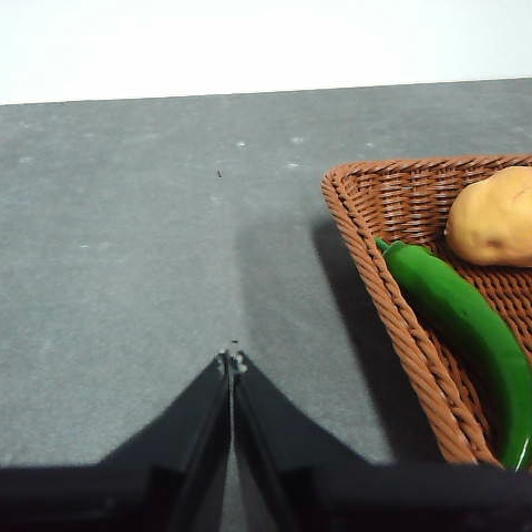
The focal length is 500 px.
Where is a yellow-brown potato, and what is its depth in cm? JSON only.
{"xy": [514, 218], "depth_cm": 30.1}
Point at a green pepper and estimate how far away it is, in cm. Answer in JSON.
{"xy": [438, 293], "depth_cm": 27.8}
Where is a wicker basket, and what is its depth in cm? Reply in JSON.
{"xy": [394, 200], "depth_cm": 37.1}
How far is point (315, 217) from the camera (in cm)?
42.8
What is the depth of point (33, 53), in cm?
67.8
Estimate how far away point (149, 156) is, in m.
0.55
